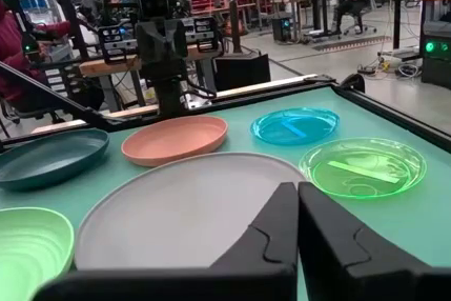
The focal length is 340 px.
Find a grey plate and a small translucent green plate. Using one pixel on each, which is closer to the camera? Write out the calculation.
Grey plate: pixel (176, 216), depth ~ 39.3 cm
Small translucent green plate: pixel (363, 168), depth ~ 44.5 cm
Depths: 39.3 < 44.5
Answer: grey plate
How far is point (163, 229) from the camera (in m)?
0.373
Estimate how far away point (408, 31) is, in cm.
470.1
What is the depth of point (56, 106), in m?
0.662
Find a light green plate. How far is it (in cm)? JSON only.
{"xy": [1, 252], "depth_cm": 38.0}
